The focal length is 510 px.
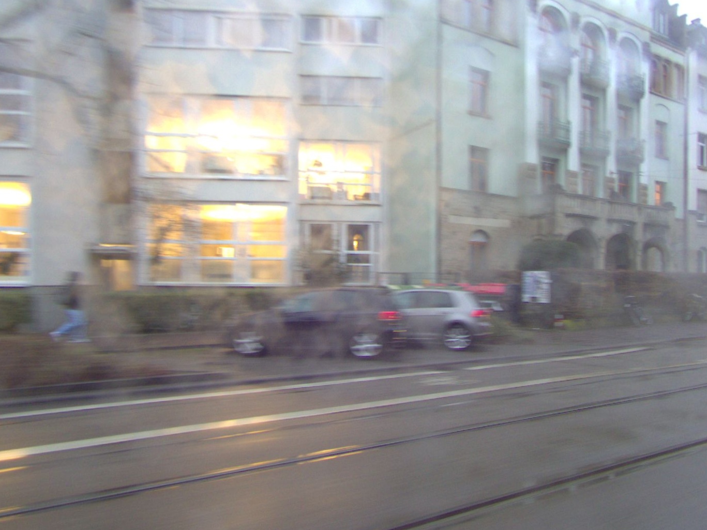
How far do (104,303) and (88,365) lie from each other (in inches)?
283

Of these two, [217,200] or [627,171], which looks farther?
[627,171]

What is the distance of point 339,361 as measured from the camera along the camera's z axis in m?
9.88

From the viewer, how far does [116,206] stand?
1857cm

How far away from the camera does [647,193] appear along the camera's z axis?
3066 centimetres

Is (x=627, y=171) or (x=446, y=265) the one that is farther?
(x=627, y=171)

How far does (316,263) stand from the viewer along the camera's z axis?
681 inches

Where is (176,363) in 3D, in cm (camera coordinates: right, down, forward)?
(-336, 180, 947)

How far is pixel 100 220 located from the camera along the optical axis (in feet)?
60.5

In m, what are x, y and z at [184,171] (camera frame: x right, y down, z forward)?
(-6.08, -3.22, 18.18)

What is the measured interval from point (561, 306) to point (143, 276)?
47.2 feet

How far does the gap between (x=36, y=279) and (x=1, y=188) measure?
14.8ft

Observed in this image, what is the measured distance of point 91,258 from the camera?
58.0ft

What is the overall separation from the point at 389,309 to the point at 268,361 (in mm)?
2669

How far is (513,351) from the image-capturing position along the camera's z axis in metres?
11.7

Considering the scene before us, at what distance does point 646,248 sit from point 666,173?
489 centimetres

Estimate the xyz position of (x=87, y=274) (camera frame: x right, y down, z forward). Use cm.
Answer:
(-921, 32, 1725)

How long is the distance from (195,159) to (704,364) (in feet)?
52.3

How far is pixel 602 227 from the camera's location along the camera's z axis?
24893 millimetres

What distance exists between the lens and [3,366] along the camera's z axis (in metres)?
6.92

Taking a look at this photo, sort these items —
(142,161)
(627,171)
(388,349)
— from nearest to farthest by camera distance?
(388,349) < (142,161) < (627,171)

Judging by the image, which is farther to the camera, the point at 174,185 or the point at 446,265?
the point at 446,265

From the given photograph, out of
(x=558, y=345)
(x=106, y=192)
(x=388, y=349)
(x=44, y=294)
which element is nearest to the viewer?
(x=388, y=349)
